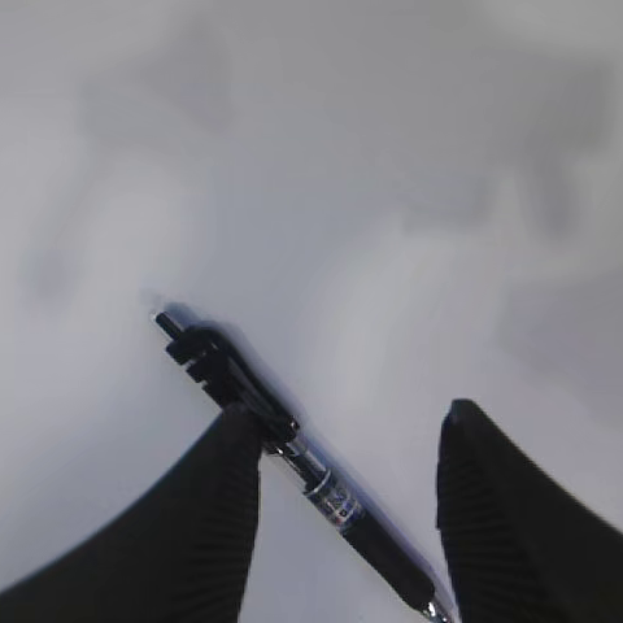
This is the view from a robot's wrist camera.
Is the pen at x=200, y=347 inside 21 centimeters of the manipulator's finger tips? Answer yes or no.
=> yes
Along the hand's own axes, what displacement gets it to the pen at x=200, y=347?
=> left 4.4 centimeters, down 2.7 centimeters, forward 7.7 centimeters
